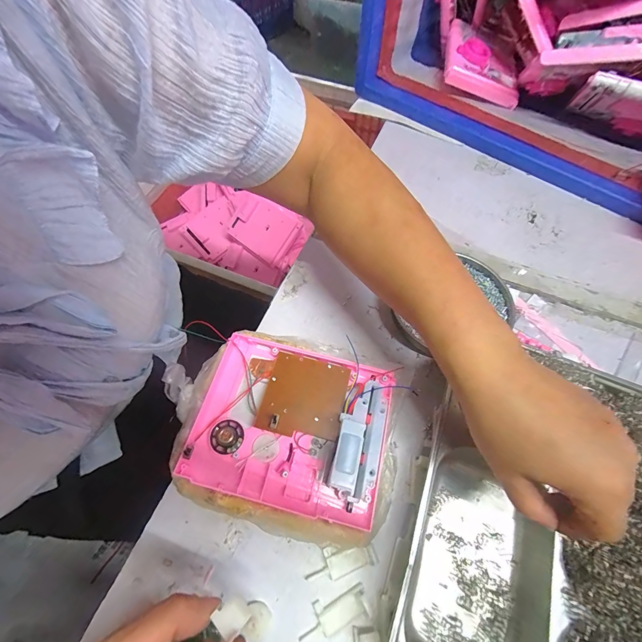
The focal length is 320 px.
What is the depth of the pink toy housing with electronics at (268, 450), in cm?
27.4
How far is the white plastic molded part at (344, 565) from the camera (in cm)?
26.3
